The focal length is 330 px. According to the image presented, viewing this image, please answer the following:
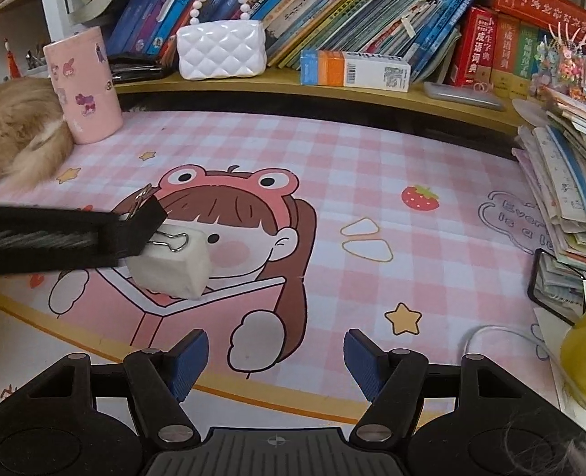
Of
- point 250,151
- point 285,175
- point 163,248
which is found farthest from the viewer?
point 250,151

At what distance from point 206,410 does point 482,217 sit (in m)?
0.286

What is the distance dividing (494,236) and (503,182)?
0.365 feet

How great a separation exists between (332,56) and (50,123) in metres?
0.413

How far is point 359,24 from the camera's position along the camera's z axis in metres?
0.397

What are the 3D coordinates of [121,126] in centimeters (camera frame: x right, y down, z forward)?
(-25.0, -16.8, 43.3)

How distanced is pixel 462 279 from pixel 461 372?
179 mm

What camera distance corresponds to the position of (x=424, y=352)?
0.193 meters

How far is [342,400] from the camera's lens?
172 mm

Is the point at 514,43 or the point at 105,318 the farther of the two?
the point at 514,43

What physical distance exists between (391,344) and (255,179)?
0.201 m

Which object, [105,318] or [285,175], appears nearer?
[105,318]

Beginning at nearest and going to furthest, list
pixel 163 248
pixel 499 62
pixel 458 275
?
pixel 163 248, pixel 458 275, pixel 499 62

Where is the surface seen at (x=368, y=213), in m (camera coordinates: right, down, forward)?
(0.066, -0.021, 0.287)

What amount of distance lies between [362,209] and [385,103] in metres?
0.197

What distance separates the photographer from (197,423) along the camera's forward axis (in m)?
0.160

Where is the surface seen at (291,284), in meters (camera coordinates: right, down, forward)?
(-0.001, 0.032, 0.232)

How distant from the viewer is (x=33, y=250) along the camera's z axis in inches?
3.29

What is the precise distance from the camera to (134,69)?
18.40 inches

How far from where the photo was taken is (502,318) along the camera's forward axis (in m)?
0.208

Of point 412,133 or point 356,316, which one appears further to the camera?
point 412,133

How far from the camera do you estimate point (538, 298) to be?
0.217 meters

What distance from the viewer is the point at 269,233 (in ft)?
0.885
